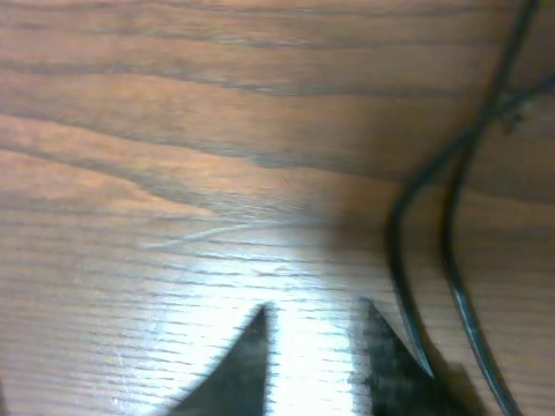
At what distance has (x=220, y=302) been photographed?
146mm

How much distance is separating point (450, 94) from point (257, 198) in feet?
0.26

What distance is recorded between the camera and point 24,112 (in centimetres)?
16.0

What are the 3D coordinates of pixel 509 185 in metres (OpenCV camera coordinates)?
(0.080, -0.008, 0.122)

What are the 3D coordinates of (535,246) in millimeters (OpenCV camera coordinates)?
(89, 13, 121)

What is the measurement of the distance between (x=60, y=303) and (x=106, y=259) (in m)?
0.03

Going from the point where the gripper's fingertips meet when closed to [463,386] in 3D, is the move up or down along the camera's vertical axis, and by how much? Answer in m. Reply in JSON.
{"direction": "down", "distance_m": 0.029}

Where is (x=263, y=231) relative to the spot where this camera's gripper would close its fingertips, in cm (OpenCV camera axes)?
(-1.3, -2.6, 4.7)

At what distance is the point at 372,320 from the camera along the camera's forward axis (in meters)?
0.13

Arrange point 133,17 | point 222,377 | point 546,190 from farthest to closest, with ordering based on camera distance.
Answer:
point 133,17
point 546,190
point 222,377

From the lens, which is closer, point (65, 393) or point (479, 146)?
point (479, 146)

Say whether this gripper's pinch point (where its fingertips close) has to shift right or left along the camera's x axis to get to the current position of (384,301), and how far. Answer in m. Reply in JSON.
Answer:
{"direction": "right", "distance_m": 0.031}

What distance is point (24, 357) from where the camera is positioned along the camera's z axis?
0.16m

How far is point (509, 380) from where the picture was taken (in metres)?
0.12

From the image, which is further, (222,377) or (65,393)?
(65,393)

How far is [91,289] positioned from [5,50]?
0.10 metres

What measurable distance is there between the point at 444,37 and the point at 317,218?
0.254 ft

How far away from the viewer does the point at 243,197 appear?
0.14 metres

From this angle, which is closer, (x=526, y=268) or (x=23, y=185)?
(x=526, y=268)

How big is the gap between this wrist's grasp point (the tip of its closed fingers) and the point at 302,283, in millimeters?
45

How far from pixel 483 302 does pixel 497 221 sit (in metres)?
0.03

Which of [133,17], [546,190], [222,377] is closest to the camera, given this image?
[222,377]

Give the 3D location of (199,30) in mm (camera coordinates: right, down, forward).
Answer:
(-29, -67, 143)

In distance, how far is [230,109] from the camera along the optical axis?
142 mm

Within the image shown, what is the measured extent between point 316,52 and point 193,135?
0.06m

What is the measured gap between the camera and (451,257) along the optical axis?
12.7cm

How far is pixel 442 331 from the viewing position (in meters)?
0.13
